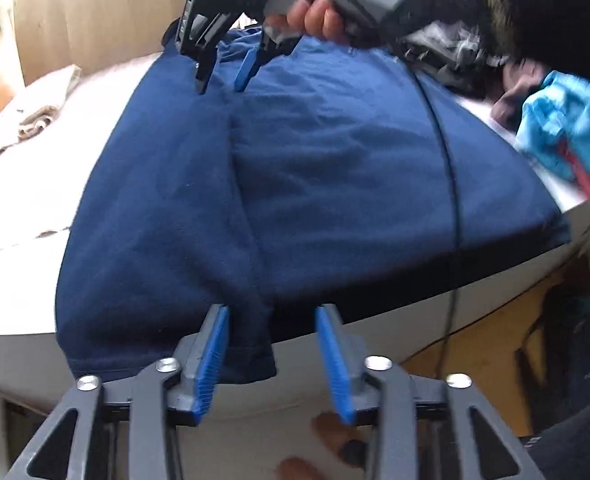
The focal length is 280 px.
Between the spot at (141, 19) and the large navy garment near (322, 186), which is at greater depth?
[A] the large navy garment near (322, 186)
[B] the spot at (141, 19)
B
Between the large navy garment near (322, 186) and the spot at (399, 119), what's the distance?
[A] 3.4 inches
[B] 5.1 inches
B
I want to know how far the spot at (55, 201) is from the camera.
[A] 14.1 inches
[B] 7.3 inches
B
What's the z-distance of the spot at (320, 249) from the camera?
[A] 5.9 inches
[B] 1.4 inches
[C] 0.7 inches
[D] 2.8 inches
A
